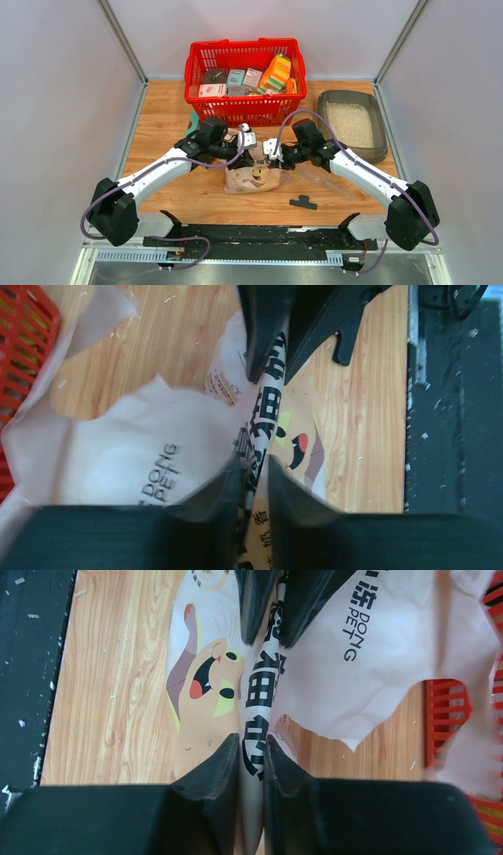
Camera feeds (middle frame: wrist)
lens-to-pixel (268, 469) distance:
127 mm.
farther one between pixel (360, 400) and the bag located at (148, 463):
Pixel (360, 400).
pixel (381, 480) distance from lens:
291 mm.
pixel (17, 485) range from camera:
258 mm.
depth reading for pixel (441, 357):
317 mm.
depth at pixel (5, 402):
240 mm.
